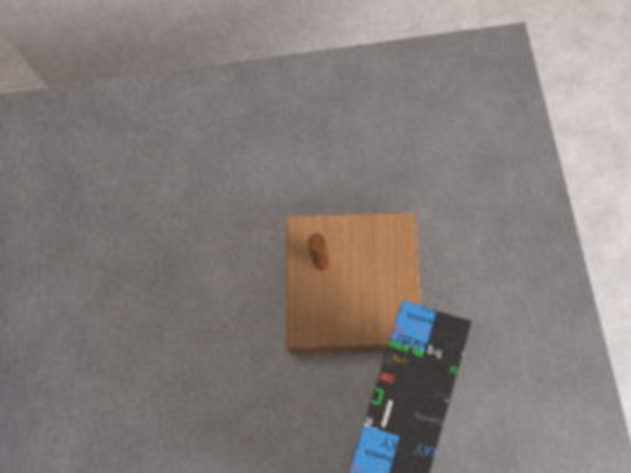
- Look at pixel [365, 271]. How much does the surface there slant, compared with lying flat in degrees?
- around 0°
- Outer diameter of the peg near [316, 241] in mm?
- around 16mm
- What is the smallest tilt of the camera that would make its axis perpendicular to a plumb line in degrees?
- around 70°
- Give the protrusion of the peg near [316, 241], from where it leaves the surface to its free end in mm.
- around 64mm
